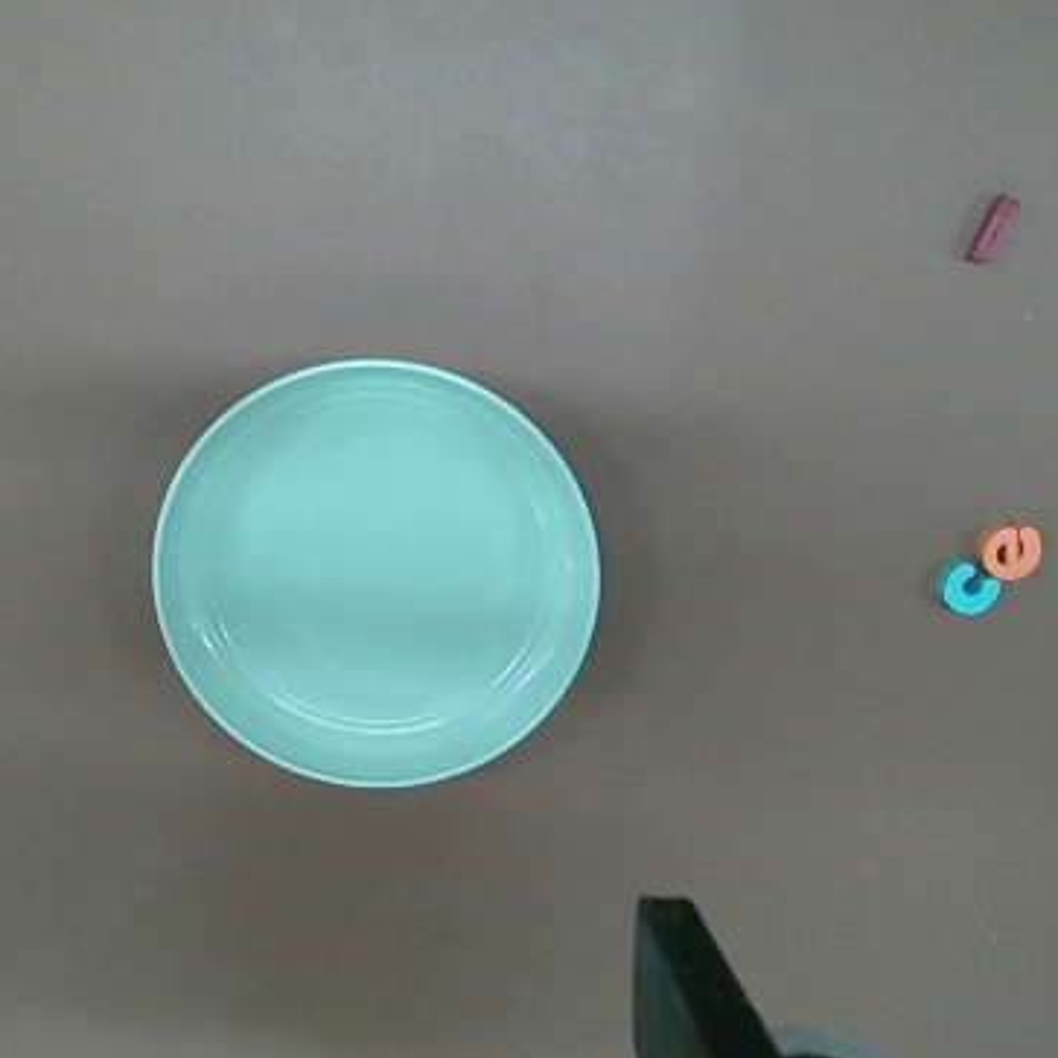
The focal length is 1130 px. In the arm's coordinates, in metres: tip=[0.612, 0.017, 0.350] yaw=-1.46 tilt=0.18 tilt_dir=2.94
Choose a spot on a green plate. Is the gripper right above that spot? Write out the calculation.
Green plate: at (377, 572)
Spot straight below the gripper: (396, 434)
Gap right in the picture ~ -0.010 m
Gap up in the picture ~ -0.064 m
Picture right, in the arm's axes = (cos(yaw), sin(yaw)) = (cos(-1.46), sin(-1.46)) = (0.111, -0.994)
Picture up, in the arm's axes = (-sin(yaw), cos(yaw)) = (0.994, 0.111)
Move = gap right * picture right + gap up * picture up = -0.010 * (0.111, -0.994) + (-0.064) * (0.994, 0.111) = (-0.065, 0.003) m
Goal = tip + move = (0.612, 0.017) + (-0.065, 0.003) = (0.547, 0.020) m
Distance to move = sqrt((-0.065)**2 + 0.003**2) = 0.065 m
Lined up (within 0.02 m)? 0.065 >= 0.02, so no
